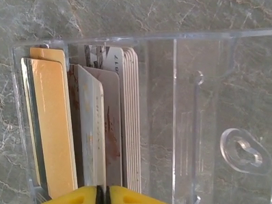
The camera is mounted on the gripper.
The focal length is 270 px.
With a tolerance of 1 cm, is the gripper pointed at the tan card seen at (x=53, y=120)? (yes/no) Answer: no
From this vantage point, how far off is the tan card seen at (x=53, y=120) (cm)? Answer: approximately 13.7 cm
